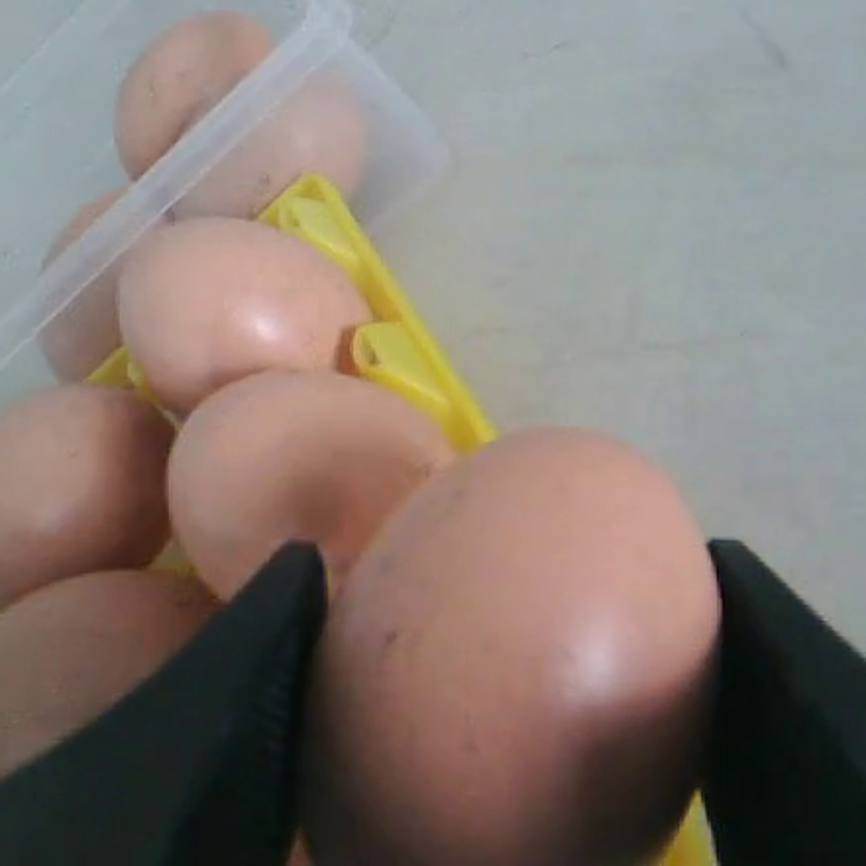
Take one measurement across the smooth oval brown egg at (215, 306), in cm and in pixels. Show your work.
Real span: about 4.1 cm
Edge pixels: (125, 335), (340, 267)
Span in the image = sqrt((340 - 125)^2 + (335 - 267)^2) = 225 px
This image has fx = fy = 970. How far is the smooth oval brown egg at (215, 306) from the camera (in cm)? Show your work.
Distance from the camera = focal length * real span / span in the image = 970 * 4.1 / 225 = 17.7 cm
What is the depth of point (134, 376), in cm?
20.1
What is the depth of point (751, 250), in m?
0.196
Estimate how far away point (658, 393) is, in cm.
19.2
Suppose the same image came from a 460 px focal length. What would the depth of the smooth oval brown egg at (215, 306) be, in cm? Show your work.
Distance from the camera = focal length * real span / span in the image = 460 * 4.1 / 225 = 8.4 cm
